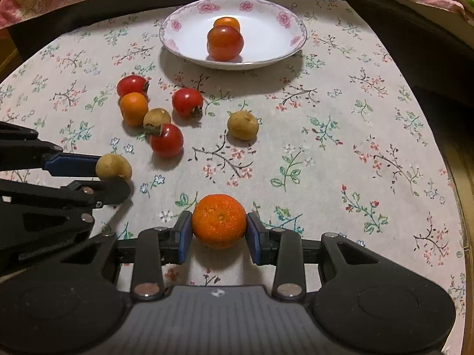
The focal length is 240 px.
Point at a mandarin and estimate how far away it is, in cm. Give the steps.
Location: (218, 220)
Endpoints: (218, 194), (218, 249)
Apparent span = 249 - 194 = 55 px
True span ~ 3.1 cm
Depth = focal length * true span / apparent span = 240 * 3.1 / 55 = 13.5 cm
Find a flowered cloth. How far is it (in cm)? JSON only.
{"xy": [362, 147], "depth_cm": 20.6}
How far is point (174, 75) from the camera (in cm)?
26.4
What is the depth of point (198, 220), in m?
0.13
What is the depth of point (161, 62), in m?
0.28
